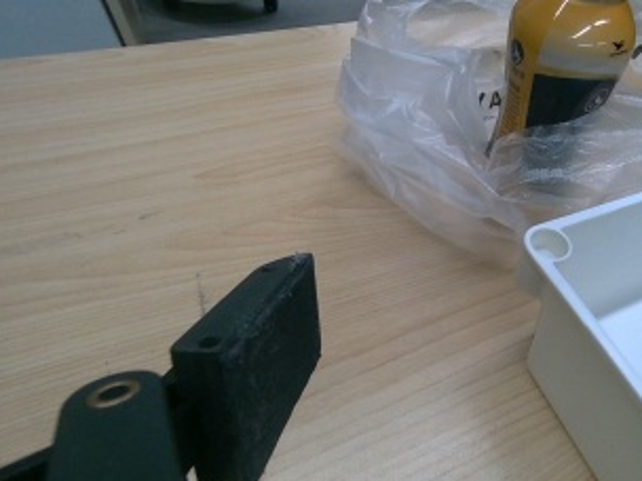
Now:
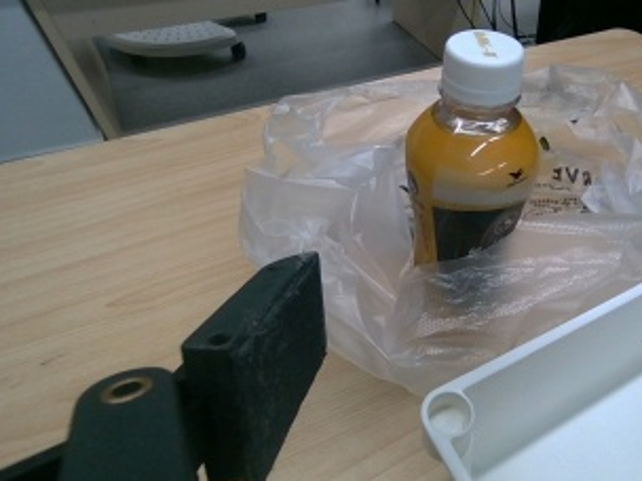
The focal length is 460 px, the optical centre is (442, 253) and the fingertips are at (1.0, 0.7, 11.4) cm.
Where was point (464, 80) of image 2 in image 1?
out of view
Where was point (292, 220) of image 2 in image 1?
[390, 91]
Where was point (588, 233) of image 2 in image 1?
out of view
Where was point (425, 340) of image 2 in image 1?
[525, 186]
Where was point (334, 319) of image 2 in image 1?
[438, 165]
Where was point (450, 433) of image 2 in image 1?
[551, 259]
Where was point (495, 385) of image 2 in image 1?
[590, 231]
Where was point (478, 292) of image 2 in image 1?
[573, 151]
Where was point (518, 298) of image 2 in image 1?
[610, 159]
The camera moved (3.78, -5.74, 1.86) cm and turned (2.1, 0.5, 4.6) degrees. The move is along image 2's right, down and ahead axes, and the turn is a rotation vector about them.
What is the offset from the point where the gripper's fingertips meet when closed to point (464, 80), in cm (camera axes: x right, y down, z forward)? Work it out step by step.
Same point in image 1: out of view, so can't triangulate
Depth ~ 16.4 cm
Right of the camera = (x - centre x) * depth / focal length = (464 - 442) * 16.4 / 460 = 0.8 cm
Down from the camera = (y - centre y) * depth / focal length = (80 - 253) * 16.4 / 460 = -6.2 cm
Offset = (right, down, depth) - fingertips = (0.8, -6.2, 16.4) - (1.0, 0.7, 11.4) = (-0.2, -6.9, 5.0) cm
Between the fingers? no
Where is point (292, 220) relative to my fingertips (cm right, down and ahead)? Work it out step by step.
Same point in image 1: (390, 91)
Lens distortion: small
With the camera's turn undone = (390, 91) rotated by (-2.1, -0.5, -4.6) degrees = (375, 114)
Shift in y = 114 - 220 = -106 px
Pixels from centre = 114 - 253 = -139 px
Depth = (focal length * move down - pixels from centre * move ahead) / shift = (460 * (-5.74) - (-139) * 1.86) / (-106) = (-2640.4 - (-258.54)) / (-106) = -2381.86 / (-106) = 22.5 cm
Right of the camera = (x - centre x) * depth / focal length = (292 - 442) * 22.5 / 460 = -7.3 cm
Down from the camera = (y - centre y) * depth / focal length = (220 - 253) * 22.5 / 460 = -1.6 cm
Offset = (right, down, depth) - fingertips = (-7.3, -1.6, 22.5) - (1.0, 0.7, 11.4) = (-8.3, -2.3, 11.1) cm
Between the fingers? no
